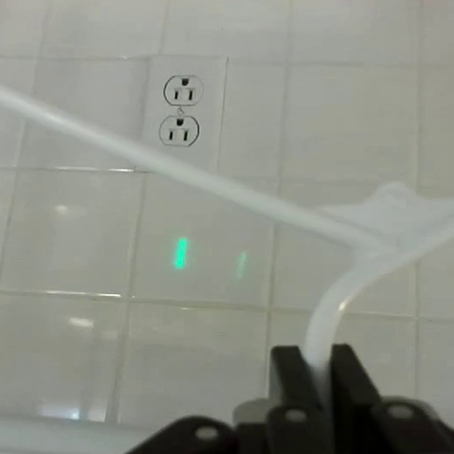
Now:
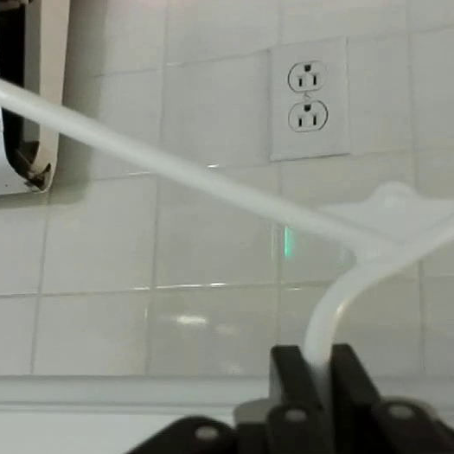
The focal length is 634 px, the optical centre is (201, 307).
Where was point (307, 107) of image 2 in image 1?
[179, 122]
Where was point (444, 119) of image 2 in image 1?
[310, 153]
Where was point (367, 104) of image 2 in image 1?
[240, 127]
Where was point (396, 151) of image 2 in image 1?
[262, 178]
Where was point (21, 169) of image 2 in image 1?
out of view
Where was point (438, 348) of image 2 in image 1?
hidden
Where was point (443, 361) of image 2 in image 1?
hidden
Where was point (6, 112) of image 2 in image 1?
out of view
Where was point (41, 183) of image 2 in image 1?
out of view
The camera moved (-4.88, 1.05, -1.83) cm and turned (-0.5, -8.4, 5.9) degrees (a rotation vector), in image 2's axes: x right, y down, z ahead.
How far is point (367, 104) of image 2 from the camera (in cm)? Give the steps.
Same point in image 1: (240, 127)
Lens distortion: small
With the camera's turn undone = (240, 127) rotated by (0.5, 8.4, -5.9) degrees = (315, 110)
Shift in x = 315 − 367 = -52 px
Pixels from centre = 315 − 201 = 114 px
Depth = (focal length × move right − pixels from centre × move ahead) / shift = (634 × (-4.88) − 114 × (-1.83)) / (-52) = (-3093.92 − (-208.62)) / (-52) = -2885.3 / (-52) = 55.5 cm
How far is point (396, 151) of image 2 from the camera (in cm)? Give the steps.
Same point in image 1: (262, 178)
Lens distortion: small
With the camera's turn undone = (262, 178) rotated by (0.5, 8.4, -5.9) degrees = (343, 158)
Shift in x = 343 − 396 = -53 px
Pixels from centre = 343 − 201 = 142 px
Depth = (focal length × move right − pixels from centre × move ahead) / shift = (634 × (-4.88) − 142 × (-1.83)) / (-53) = (-3093.92 − (-259.86)) / (-53) = -2834.06 / (-53) = 53.5 cm
